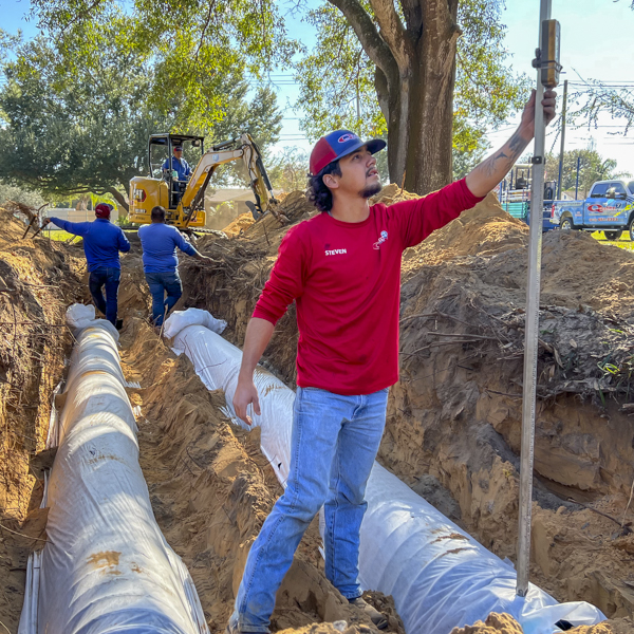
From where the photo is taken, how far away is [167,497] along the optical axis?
4582 mm

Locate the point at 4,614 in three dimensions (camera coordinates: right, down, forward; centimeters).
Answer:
(-153, 145, 298)

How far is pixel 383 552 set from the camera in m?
3.05

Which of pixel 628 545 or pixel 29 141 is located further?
pixel 29 141

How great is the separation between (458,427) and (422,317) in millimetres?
1121

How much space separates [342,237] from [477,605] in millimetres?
1609

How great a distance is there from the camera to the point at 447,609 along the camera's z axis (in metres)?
2.57

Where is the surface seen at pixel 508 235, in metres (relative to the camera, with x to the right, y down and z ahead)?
(2.01, -0.86, 6.39)

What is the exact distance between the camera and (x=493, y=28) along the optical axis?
1487 centimetres

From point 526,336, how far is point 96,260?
7.71 meters

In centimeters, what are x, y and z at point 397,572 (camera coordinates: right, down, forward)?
(39, 122, 291)

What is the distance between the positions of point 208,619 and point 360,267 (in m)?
1.97

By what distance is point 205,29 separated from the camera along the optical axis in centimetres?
1285

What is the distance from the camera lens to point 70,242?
16297 millimetres

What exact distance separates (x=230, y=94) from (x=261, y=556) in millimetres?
33467

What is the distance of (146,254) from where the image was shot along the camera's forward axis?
29.2ft

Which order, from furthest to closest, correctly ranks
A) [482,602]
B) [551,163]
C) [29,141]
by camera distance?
[551,163] > [29,141] > [482,602]

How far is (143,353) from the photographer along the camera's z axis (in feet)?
27.3

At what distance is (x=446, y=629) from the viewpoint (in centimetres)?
252

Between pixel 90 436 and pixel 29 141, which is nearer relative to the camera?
pixel 90 436

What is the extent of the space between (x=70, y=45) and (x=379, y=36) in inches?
256

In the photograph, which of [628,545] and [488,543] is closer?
[628,545]

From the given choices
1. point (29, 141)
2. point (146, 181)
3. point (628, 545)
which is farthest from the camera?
point (29, 141)
